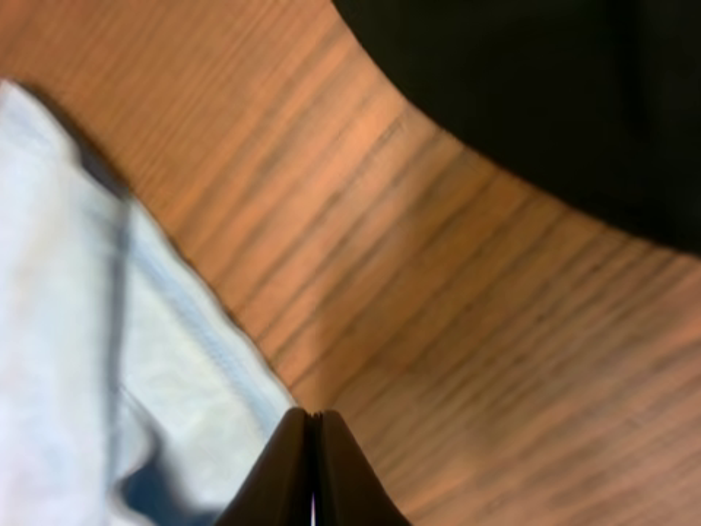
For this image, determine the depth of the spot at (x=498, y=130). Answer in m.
approx. 0.128 m
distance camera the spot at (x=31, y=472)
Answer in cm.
approx. 18.2 cm
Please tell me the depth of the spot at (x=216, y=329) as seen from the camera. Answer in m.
approx. 0.156 m
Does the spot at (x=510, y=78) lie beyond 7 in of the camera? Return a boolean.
false
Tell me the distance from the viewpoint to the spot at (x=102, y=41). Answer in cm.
approx. 14.4 cm
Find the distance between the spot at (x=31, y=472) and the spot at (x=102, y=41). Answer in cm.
approx. 17.0 cm
